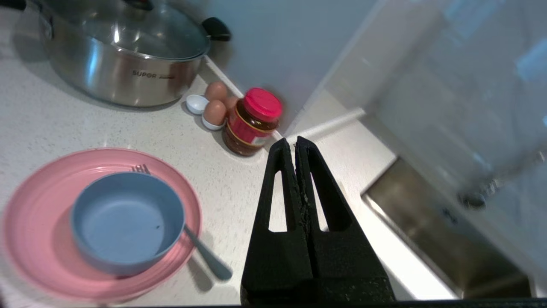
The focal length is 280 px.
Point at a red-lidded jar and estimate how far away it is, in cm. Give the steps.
Location: (253, 118)
Opposite edges: (233, 109), (270, 134)
Span in the image = sqrt((270 - 233)**2 + (134 - 109)**2) = 45 px
True span ~ 8.0 cm
Depth = focal length * true span / span in the image = 280 * 8.0 / 45 = 49.8 cm
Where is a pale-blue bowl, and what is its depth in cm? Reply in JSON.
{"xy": [128, 210], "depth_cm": 34.3}
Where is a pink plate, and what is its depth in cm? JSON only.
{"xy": [40, 250], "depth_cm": 28.4}
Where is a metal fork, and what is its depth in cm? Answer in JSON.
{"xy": [207, 255], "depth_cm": 35.1}
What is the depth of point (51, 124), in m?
0.395
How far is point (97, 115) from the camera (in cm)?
44.4
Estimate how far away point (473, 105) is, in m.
0.896
